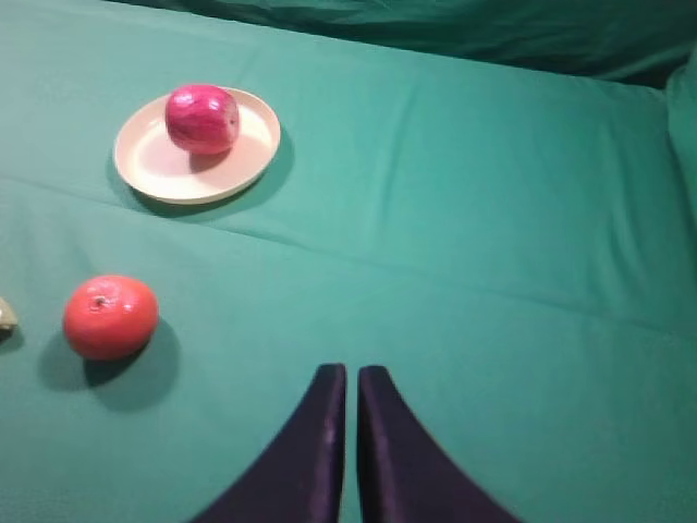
Prompt: Say how far the spot at (361, 193) is from the spot at (447, 414). Use centimeters. No need to be exact.
Response: 26 centimeters.

Prompt: Could you estimate how far the spot at (153, 64) is from the camera? Use centimeters. No need to be exact.
Response: 73 centimeters.

Prompt: Is the spot at (43, 120) nearer to the camera than the spot at (307, 449), or the other way round?
Response: The spot at (307, 449).

Prompt: Distance of the spot at (288, 365) relative to the spot at (43, 120)? Use centimeters. No need to be exact.
Response: 46 centimeters.

Prompt: Is the spot at (291, 172) more distant from the camera than 100 centimeters? (yes/no)
Response: No.

